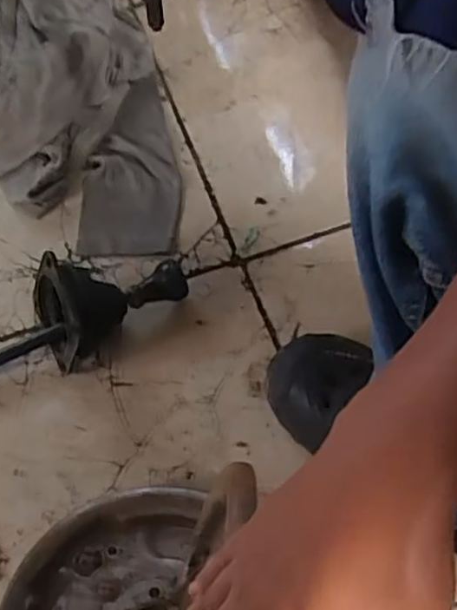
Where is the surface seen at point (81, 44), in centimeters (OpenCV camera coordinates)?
(-17.1, -28.9, 79.8)

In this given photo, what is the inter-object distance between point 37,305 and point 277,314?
0.848 ft

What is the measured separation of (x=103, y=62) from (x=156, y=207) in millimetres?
175

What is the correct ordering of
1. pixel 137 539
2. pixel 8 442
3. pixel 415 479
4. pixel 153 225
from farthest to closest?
pixel 153 225
pixel 8 442
pixel 137 539
pixel 415 479

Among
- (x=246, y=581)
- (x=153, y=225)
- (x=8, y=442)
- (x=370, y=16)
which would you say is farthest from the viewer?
(x=153, y=225)

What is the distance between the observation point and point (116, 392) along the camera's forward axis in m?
0.690

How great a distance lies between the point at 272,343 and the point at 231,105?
0.305m

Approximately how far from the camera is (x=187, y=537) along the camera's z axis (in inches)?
23.83

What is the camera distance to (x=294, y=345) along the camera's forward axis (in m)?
0.660

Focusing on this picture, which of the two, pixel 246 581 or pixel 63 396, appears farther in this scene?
pixel 63 396

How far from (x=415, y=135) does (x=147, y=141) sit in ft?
1.677

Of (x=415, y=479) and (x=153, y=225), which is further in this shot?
(x=153, y=225)

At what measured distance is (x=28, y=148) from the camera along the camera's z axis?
0.803 meters

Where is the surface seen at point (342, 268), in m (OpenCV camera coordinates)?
(0.117, -0.033, 0.750)

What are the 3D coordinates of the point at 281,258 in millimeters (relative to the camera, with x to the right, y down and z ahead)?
(53, -46, 759)

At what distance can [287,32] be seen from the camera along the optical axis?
88.3 centimetres

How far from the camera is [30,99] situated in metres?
0.791

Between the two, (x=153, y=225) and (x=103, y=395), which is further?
(x=153, y=225)

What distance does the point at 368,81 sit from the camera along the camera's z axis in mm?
368

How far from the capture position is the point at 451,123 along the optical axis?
0.347 metres

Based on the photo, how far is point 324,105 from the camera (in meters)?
0.844

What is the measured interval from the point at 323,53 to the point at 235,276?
316mm

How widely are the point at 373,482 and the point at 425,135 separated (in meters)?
0.186
